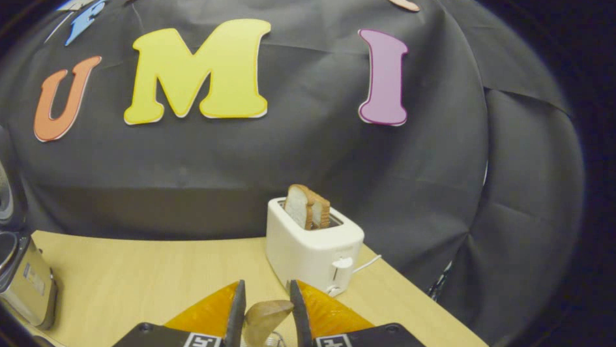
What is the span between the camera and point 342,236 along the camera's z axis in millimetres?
320

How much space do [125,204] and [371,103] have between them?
661mm

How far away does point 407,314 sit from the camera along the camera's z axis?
29.4 centimetres

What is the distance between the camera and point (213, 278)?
349mm

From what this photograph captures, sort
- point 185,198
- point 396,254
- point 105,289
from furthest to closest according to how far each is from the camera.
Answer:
point 396,254
point 185,198
point 105,289

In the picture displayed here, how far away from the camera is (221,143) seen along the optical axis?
429 mm

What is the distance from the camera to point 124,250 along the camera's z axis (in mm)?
356

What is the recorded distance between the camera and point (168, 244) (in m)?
0.435

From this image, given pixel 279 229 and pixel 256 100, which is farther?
pixel 256 100

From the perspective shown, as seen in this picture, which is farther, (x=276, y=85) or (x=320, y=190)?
(x=320, y=190)

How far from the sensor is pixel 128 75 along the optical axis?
0.340 metres

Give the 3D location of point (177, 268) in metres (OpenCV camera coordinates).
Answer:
(-0.274, 0.225, 0.354)

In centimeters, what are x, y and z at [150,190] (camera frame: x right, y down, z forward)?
(-35.7, 3.0, 39.8)

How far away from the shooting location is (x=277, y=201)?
452mm

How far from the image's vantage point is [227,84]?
0.406m

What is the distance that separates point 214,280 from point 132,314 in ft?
0.619

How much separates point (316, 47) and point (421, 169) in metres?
0.455

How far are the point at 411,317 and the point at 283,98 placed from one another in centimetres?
56.6

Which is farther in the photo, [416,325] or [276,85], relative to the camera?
[276,85]

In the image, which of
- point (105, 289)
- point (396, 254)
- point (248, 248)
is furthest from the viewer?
point (396, 254)

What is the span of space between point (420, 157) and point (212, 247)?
2.064 ft

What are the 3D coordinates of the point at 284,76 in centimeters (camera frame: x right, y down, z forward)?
(-4.0, -24.4, 43.1)

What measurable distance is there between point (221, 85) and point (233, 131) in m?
0.123
